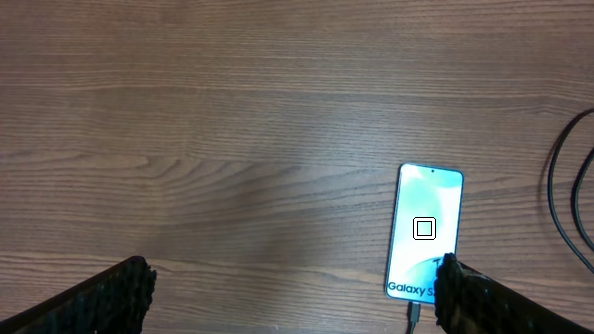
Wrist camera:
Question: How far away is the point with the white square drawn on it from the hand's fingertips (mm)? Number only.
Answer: 299

